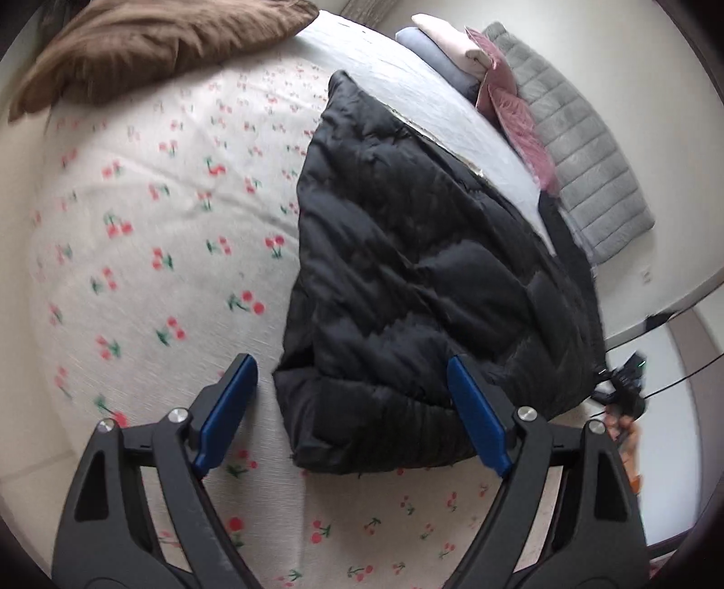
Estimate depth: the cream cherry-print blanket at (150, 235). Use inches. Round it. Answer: About 4 in
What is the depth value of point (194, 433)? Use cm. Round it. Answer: About 6 cm
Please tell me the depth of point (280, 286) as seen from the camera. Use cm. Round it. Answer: About 14 cm
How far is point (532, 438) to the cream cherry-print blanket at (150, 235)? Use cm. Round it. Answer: About 17 cm
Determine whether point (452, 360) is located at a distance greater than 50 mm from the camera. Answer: Yes
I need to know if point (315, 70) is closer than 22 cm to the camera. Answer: No
